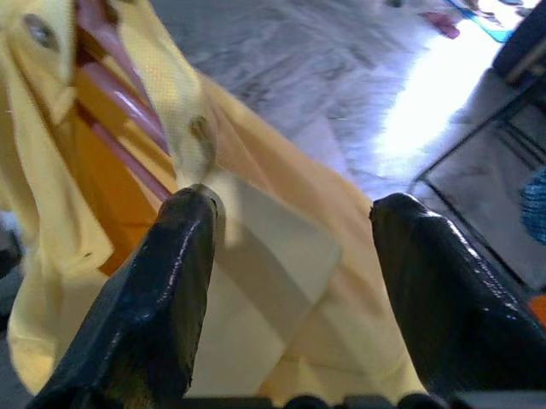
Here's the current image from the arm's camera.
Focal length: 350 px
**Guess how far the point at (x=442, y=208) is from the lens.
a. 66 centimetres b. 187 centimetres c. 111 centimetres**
c

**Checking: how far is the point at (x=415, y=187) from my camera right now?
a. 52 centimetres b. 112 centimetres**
b

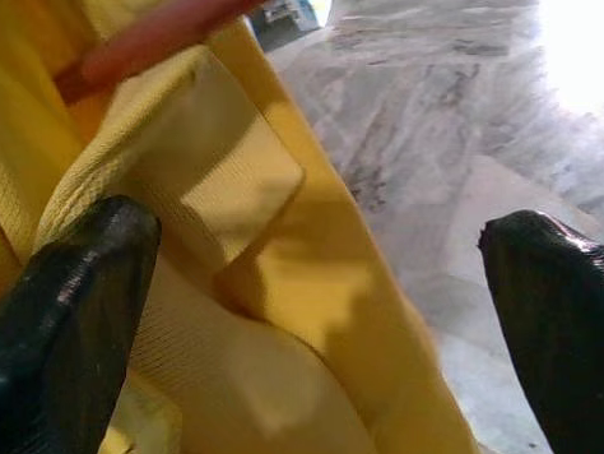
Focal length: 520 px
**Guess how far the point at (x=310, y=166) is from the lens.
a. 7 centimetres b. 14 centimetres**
b

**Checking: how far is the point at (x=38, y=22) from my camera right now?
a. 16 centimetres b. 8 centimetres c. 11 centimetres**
c

